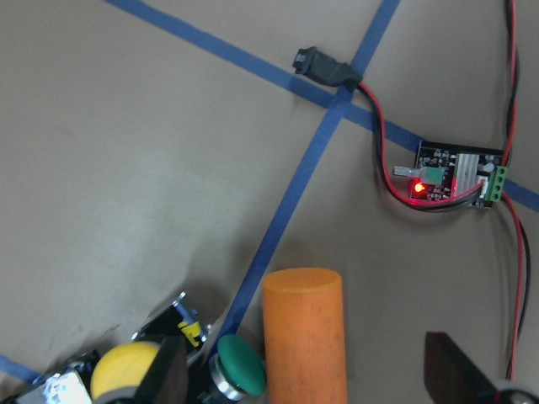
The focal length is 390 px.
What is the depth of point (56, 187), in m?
0.244
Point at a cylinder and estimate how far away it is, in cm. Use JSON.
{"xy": [301, 298], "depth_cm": 20.6}
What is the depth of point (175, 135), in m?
0.241
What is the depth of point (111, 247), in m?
0.247
